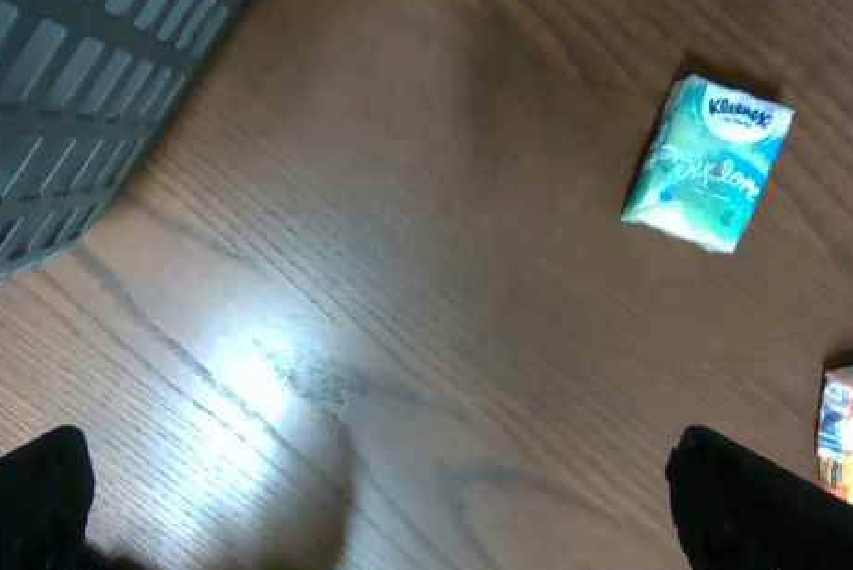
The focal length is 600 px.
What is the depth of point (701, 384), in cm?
32.3
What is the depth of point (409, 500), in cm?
34.1
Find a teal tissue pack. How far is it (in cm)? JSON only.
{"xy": [724, 128], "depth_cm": 28.0}
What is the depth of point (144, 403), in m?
0.345
